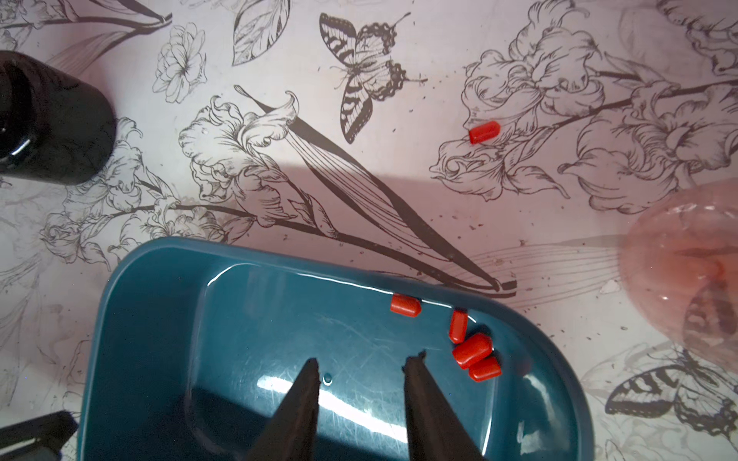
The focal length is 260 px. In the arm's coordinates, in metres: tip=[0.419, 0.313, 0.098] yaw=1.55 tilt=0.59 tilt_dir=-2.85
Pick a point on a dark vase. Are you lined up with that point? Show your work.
Dark vase: at (57, 119)
Where the gripper would land: (388, 318)
Offset right in the picture ≈ -0.252 m
Offset up in the picture ≈ 0.135 m
Picture right, in the arm's axes = (cos(yaw), sin(yaw)) = (cos(1.55), sin(1.55)) = (0.021, 1.000)
Picture up, in the arm's axes = (-sin(yaw), cos(yaw)) = (-1.000, 0.021)
Move = offset right · picture right + offset up · picture up = -0.252 · (0.021, 1.000) + 0.135 · (-1.000, 0.021) = (-0.140, -0.249) m
New position = tip + move = (0.419, 0.313) + (-0.140, -0.249) = (0.279, 0.064) m
Distance to move = √((-0.140)² + (-0.249)²) = 0.286 m
Lined up (within 0.02 m)? 0.286 ≥ 0.02, so no
